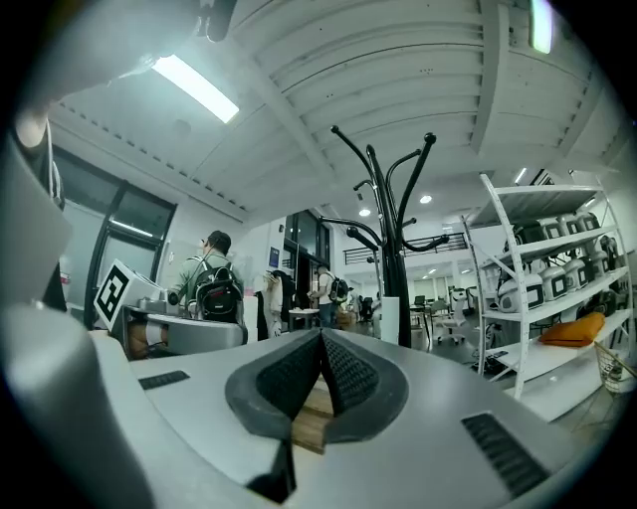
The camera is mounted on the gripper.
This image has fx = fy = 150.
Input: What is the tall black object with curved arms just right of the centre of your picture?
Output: It is a coat stand.
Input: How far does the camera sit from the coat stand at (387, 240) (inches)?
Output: 12.8 inches
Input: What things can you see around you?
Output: I can see a black coat stand, white shelves holding equipment, people wearing backpacks, a black-and-white marker, ceiling lights and my gripper.
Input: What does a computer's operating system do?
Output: It manages the computer's hardware and lets other programs run on it.
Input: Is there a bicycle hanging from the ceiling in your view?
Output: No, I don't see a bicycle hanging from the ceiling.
